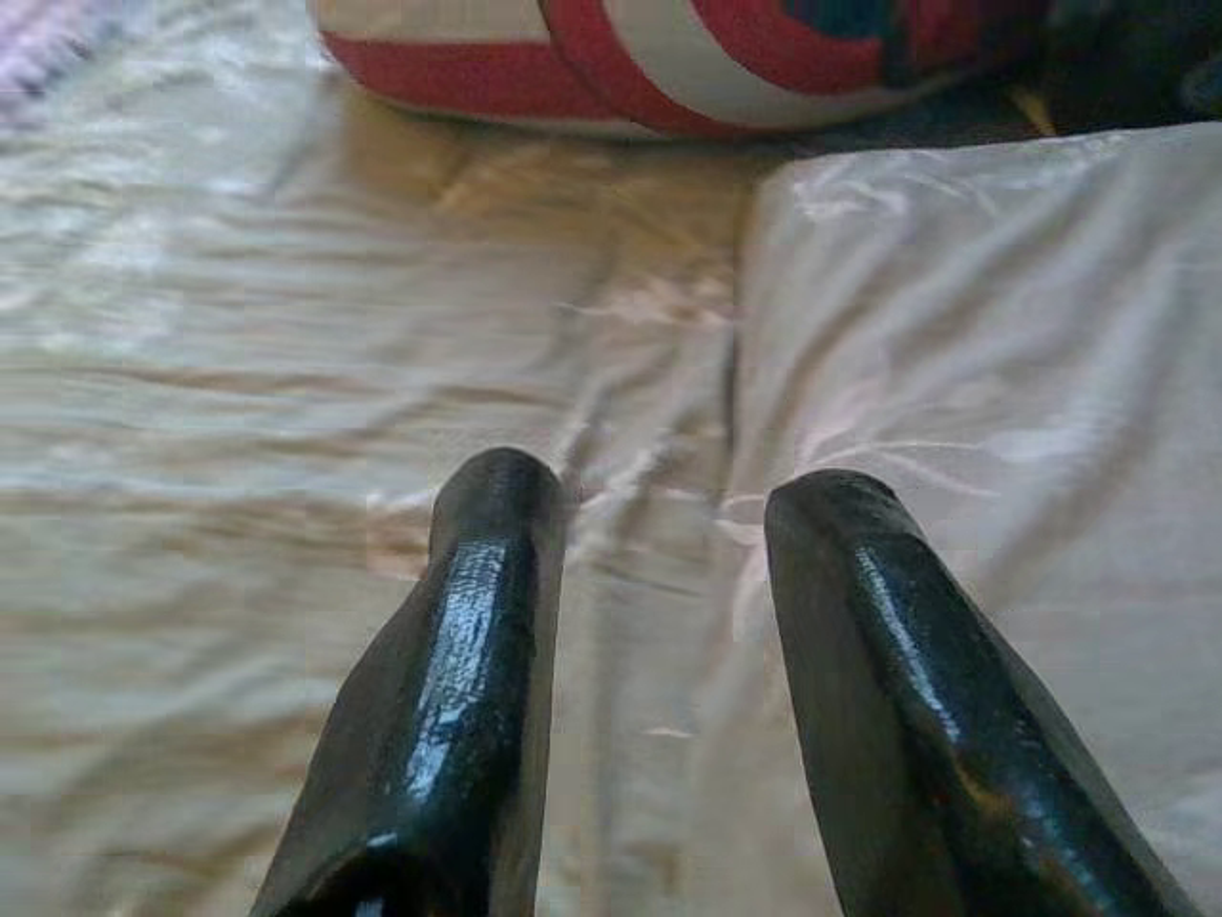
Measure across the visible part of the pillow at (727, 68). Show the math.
True span ≈ 51.6 cm
Edges: (348, 68), (976, 68)
Span in the image = 976 − 348 = 628 px
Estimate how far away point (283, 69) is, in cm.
77.4
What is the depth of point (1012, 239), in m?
0.42
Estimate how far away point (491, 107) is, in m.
0.64
